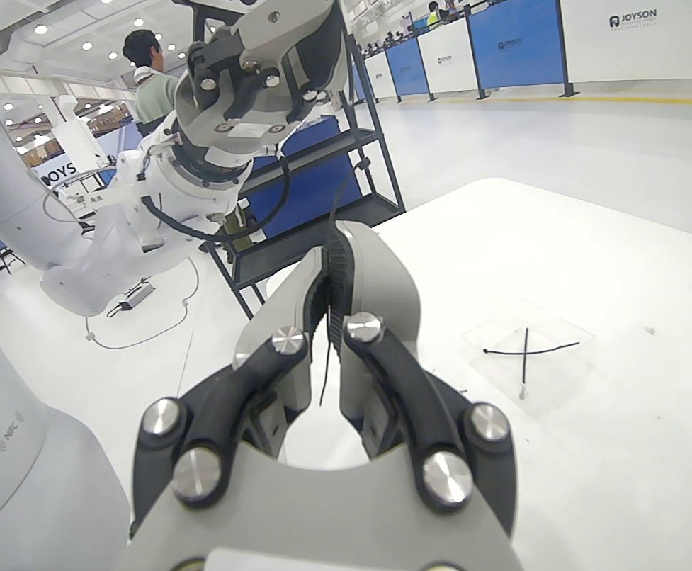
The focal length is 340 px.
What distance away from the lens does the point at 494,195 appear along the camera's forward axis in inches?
28.65

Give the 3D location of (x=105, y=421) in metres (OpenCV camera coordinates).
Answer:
(-1.265, 0.736, 1.732)

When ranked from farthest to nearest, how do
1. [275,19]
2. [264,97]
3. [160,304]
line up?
[160,304], [264,97], [275,19]

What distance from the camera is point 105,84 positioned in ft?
17.06

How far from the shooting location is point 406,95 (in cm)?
524.6

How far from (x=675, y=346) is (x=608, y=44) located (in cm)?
334.6

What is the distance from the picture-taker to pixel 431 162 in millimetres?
2931

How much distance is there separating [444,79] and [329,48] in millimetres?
5090

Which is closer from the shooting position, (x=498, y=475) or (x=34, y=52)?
(x=498, y=475)

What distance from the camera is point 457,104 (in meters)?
4.24

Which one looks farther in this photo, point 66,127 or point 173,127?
point 66,127

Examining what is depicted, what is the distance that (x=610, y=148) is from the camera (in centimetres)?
208.4

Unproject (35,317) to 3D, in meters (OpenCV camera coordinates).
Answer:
(-3.239, 0.373, 3.211)

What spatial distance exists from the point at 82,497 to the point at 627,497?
50.7cm

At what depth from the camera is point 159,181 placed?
247 mm

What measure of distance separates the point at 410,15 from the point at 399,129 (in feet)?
7.02

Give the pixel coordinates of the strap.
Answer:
(329,355)

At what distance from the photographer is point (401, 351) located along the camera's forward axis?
0.09 m
